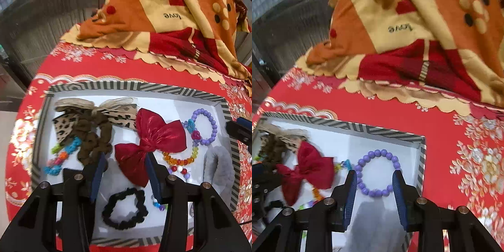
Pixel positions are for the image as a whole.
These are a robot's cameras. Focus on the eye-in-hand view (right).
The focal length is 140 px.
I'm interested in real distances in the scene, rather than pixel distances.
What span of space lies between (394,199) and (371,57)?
0.28m

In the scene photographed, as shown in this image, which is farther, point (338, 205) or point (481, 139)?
point (481, 139)

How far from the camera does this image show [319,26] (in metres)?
0.48

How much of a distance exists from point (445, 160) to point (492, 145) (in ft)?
0.37

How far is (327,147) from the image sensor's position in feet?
0.70

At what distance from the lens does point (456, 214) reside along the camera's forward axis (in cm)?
6.1

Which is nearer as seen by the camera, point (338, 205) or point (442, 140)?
point (338, 205)

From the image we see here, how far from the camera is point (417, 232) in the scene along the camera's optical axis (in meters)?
0.14

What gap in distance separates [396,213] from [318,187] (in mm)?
112

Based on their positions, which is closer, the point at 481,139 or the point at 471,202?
the point at 471,202

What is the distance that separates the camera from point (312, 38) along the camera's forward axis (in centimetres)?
55.2

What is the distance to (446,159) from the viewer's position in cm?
19.4

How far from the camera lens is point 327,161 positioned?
0.18 metres

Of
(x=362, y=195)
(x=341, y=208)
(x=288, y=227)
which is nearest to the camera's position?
(x=288, y=227)

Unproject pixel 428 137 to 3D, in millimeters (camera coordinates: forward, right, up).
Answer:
(217, 82, -17)

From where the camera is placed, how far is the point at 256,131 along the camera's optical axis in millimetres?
219

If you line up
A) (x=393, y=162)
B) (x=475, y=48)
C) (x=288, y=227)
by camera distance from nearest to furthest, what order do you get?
(x=288, y=227) → (x=393, y=162) → (x=475, y=48)

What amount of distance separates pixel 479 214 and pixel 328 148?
0.27 metres

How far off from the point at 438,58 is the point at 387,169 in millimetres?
274

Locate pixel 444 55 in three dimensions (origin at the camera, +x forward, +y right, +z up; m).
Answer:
(0.270, 0.155, 0.168)

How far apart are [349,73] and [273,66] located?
95.0 centimetres

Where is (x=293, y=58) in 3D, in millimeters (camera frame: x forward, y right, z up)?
(699, -532, 448)

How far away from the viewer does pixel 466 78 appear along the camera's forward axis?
0.25 metres
